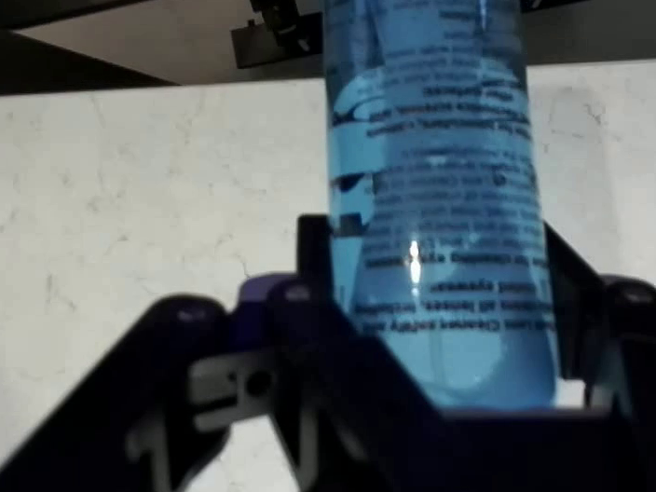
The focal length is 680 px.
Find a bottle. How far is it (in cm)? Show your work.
Pixel: (435, 211)
Edges: (328, 135), (528, 117)
Size in pixels = sqrt((528 - 328)^2 + (135 - 117)^2) = 201 px
Actual size: about 4.2 cm
Distance = focal length * actual size / size in pixels = 680 * 4.2 / 201 = 14.2 cm
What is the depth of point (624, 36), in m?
1.242
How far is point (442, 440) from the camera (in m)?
0.081
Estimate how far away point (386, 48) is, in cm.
14.3
